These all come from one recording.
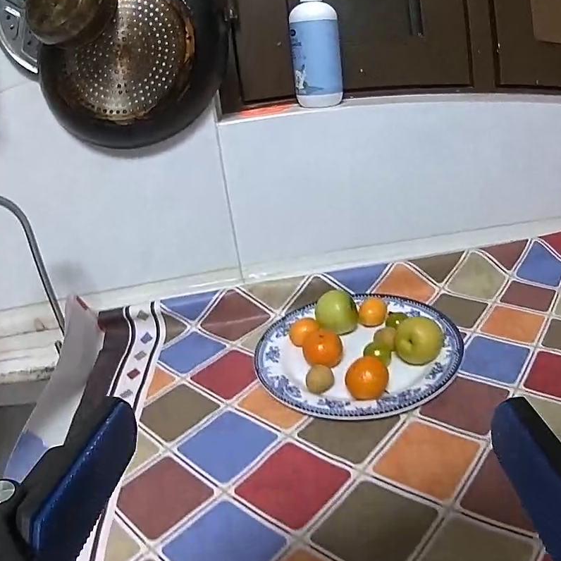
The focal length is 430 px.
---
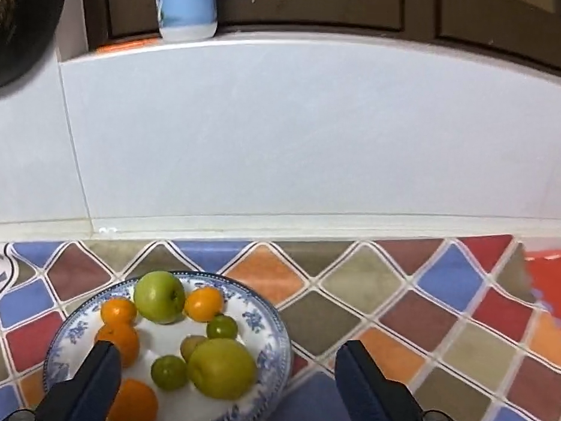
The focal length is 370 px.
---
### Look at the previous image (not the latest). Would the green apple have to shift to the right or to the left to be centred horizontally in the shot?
left

